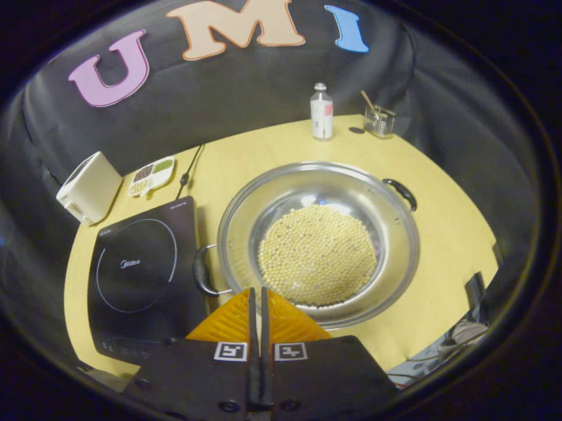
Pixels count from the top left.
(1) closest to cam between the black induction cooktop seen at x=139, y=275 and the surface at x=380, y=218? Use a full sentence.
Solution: Of the black induction cooktop seen at x=139, y=275 and the surface at x=380, y=218, the shallower in depth is the black induction cooktop seen at x=139, y=275.
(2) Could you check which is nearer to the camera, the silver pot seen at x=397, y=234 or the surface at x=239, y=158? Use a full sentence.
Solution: Between the silver pot seen at x=397, y=234 and the surface at x=239, y=158, the one closer to the camera is the silver pot seen at x=397, y=234.
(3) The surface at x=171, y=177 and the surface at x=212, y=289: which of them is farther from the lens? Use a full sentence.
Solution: From the camera's viewpoint, the farther of the surface at x=171, y=177 and the surface at x=212, y=289 is the surface at x=171, y=177.
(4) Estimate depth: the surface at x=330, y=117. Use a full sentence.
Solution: The estimated depth of the surface at x=330, y=117 from the camera is 44.6 centimetres.
